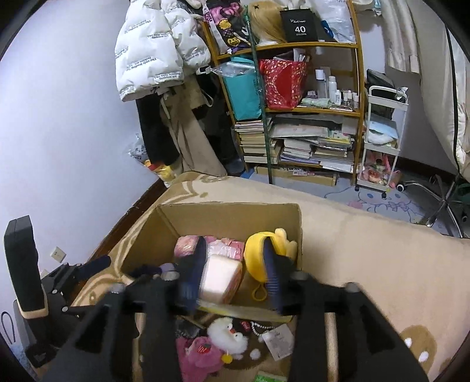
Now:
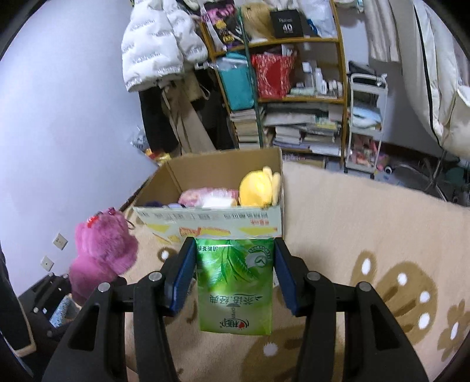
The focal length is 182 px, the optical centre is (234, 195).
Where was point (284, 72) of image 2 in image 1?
[295, 79]
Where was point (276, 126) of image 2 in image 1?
[285, 139]
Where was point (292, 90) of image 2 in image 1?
[304, 100]
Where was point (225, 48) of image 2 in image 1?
[230, 50]
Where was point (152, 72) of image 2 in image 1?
[147, 80]
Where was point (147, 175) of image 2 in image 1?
[146, 186]
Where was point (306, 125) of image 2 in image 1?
[317, 139]
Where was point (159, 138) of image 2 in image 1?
[158, 151]
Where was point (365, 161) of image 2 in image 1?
[378, 178]
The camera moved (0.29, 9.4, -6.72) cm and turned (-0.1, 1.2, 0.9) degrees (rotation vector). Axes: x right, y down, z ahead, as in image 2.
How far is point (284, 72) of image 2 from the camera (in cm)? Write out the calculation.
In image 1: (295, 79)
Lens distortion: too large to triangulate
Depth by eye ≈ 73.3 cm
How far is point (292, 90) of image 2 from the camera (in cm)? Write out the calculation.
In image 1: (304, 100)
Lens distortion: too large to triangulate
Depth by eye ≈ 82.6 cm
